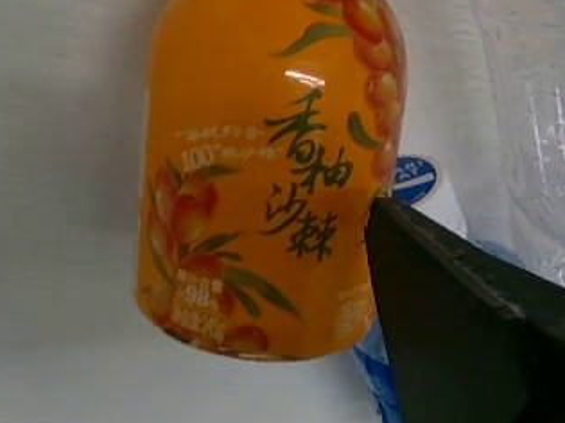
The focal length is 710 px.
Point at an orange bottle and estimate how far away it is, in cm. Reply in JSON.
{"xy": [278, 49], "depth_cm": 14.3}
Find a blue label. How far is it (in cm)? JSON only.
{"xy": [415, 174], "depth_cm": 19.7}
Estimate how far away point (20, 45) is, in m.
0.188
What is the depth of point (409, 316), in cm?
11.9
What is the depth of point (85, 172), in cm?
20.8
